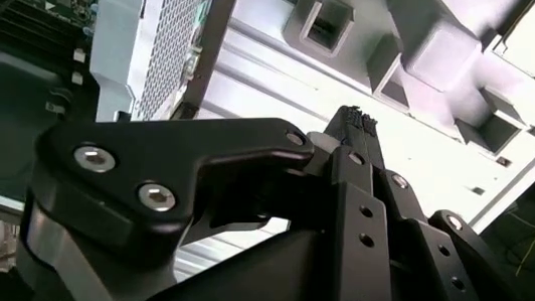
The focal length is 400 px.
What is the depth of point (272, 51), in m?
0.331
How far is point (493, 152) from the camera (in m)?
0.340
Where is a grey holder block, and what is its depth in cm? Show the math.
Location: (440, 50)
Endpoints: (402, 55), (450, 12)
Apparent size = sqrt((450 - 402)^2 + (55 - 12)^2) = 64 px
Actual size: about 3.1 cm
Distance = focal length * actual size / apparent size = 400 * 3.1 / 64 = 19.4 cm
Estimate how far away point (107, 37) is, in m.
0.163
